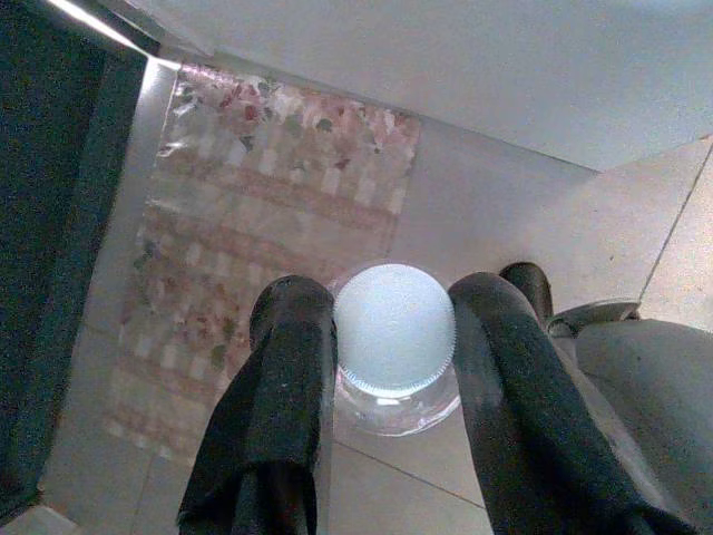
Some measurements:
Input: depth from camera for the bottle near (396, 347)
Give it in mm.
Output: Estimated at 94 mm.
Input: Estimate, in the real 3D scene, the distance from the spot at pixel (186, 515) to the bottle near (396, 347). Give it in mm.
Output: I get 50 mm.
Input: Depth-wise, the spot at pixel (212, 116) or the spot at pixel (518, 380): which comes first?
Output: The spot at pixel (518, 380) is in front.
